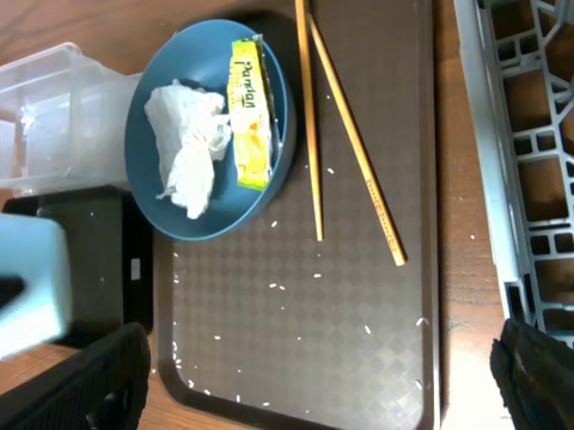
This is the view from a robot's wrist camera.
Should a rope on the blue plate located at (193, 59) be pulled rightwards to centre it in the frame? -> Yes
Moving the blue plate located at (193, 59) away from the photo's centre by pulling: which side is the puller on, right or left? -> Left
